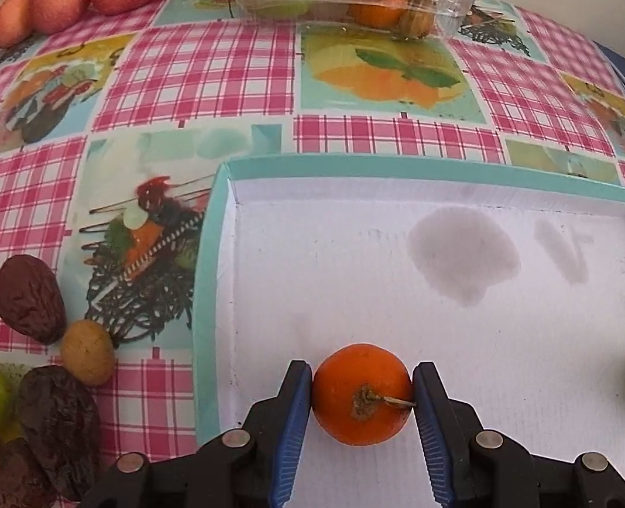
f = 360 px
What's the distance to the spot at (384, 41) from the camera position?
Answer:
Seen from the camera, the spot at (384, 41) lies at a depth of 222 mm.
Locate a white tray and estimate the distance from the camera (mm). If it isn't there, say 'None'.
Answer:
(528, 286), 154 mm
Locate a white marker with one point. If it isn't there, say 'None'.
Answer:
None
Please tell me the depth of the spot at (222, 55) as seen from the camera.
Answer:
The depth of the spot at (222, 55) is 203 mm.
